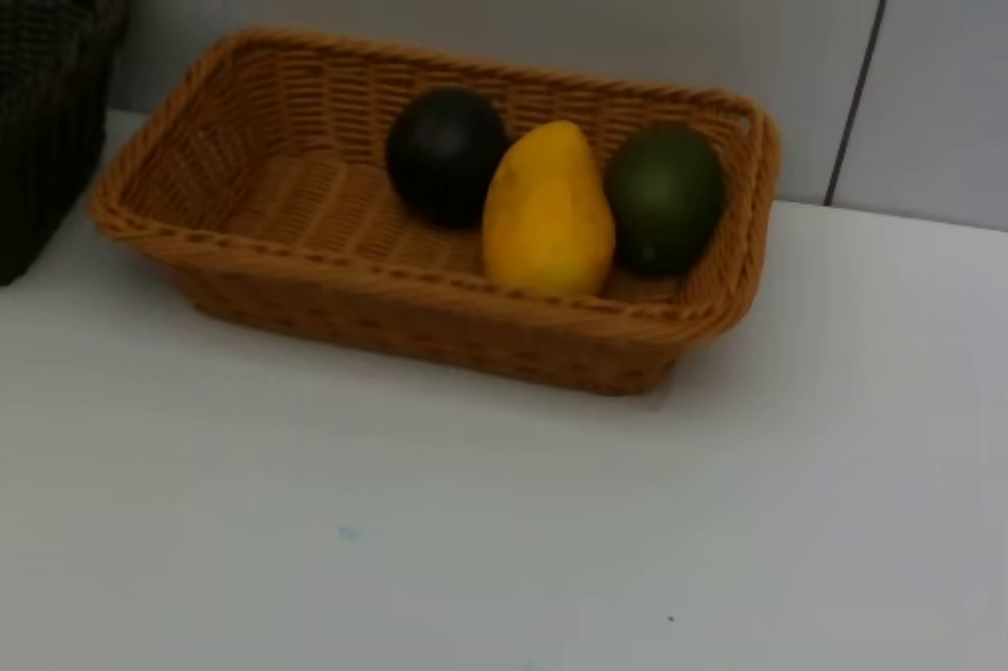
Taking its longest dimension, the orange-tan basket measures about 11.8 inches.
Of the yellow mango and the orange-tan basket, nearest the camera position is the yellow mango.
